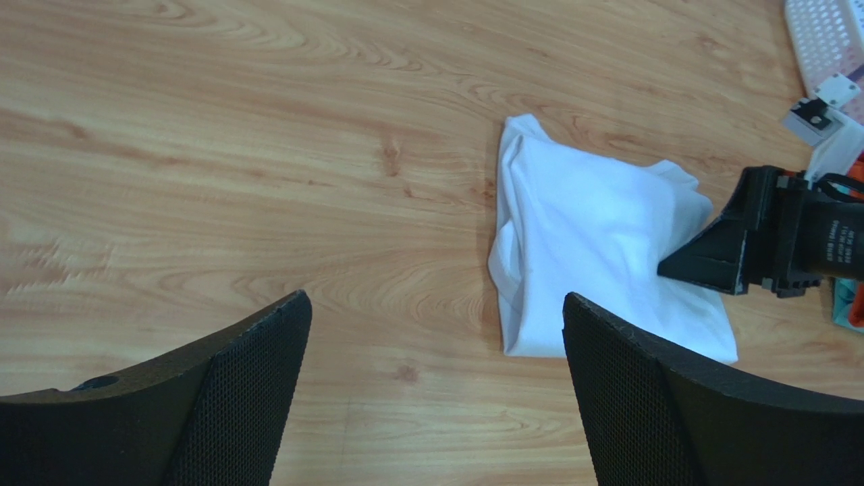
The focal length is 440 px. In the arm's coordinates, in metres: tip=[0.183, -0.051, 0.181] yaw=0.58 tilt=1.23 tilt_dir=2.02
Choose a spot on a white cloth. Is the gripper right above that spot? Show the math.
White cloth: at (598, 214)
Where the gripper would land: (349, 350)
Error right in the image ≈ 0.207 m
Error up in the image ≈ 0.125 m
Image right, in the arm's axes = (cos(yaw), sin(yaw)) = (cos(0.58), sin(0.58)) = (0.836, 0.548)
Image up, in the arm's axes = (-sin(yaw), cos(yaw)) = (-0.548, 0.836)
Move = error right × image right + error up × image up = 0.207 × (0.836, 0.548) + 0.125 × (-0.548, 0.836) = (0.105, 0.218) m
New position = tip + move = (0.183, -0.051) + (0.105, 0.218) = (0.288, 0.167) m
Distance to move = √(0.105² + 0.218²) = 0.242 m
Lined up (within 0.02 m)? 0.242 ≥ 0.02, so no
